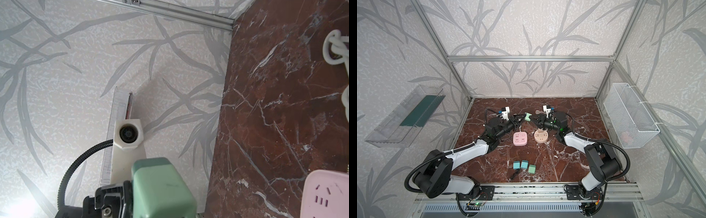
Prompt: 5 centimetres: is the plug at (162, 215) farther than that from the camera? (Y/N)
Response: Y.

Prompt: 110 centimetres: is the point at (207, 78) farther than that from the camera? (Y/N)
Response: N.

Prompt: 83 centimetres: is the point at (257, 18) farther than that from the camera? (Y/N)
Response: N.

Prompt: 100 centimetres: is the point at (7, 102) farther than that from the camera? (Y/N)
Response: N.

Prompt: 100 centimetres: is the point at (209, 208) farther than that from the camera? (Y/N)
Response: N.

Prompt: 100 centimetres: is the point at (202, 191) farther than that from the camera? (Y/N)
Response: N.

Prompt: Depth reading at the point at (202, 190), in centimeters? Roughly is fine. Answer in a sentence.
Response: The point at (202, 190) is at a depth of 73 centimetres.

